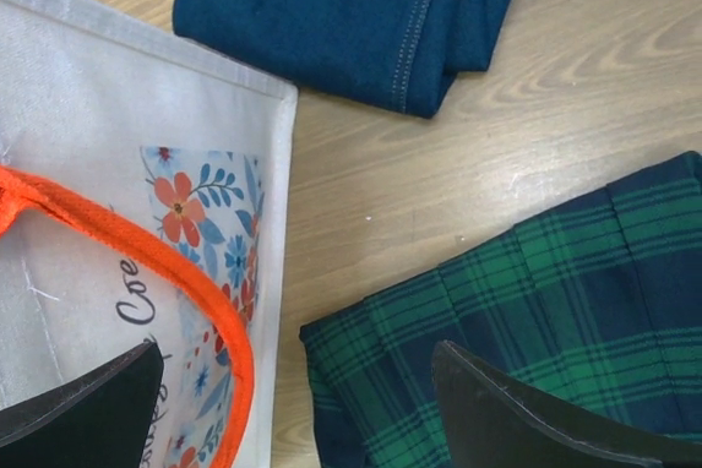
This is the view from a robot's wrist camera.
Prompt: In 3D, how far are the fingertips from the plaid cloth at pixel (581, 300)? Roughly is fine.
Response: 226 mm

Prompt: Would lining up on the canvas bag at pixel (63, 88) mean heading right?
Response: no

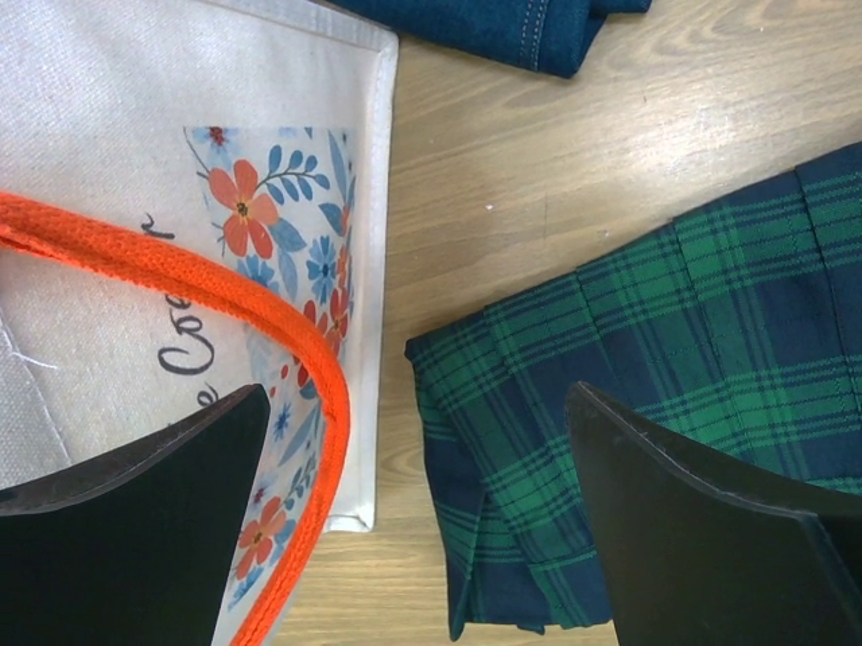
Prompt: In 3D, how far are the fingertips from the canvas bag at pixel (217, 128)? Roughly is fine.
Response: 130 mm

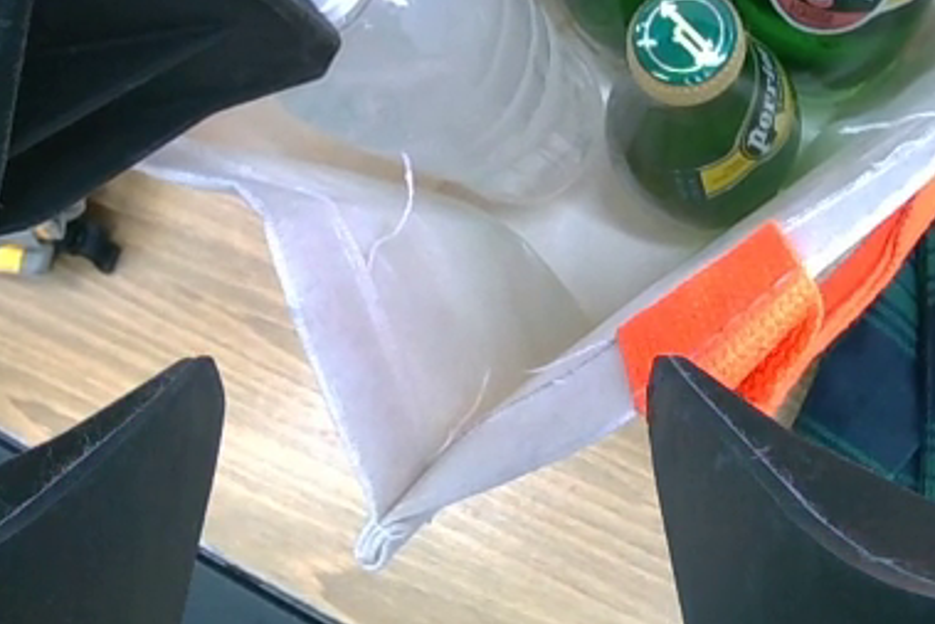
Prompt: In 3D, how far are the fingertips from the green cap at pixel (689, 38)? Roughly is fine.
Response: 124 mm

